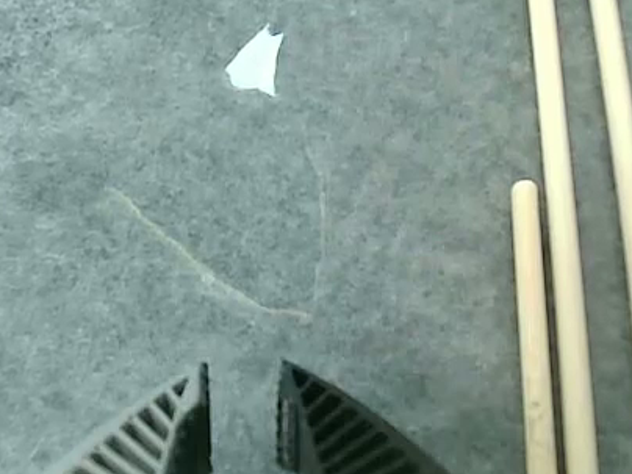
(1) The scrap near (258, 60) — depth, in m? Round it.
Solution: 0.18
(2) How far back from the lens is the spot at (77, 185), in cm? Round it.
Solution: 17
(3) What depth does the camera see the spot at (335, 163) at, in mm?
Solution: 172
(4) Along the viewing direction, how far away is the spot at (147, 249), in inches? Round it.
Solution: 6
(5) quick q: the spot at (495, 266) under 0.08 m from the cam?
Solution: No.
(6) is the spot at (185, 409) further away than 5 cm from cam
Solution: Yes.
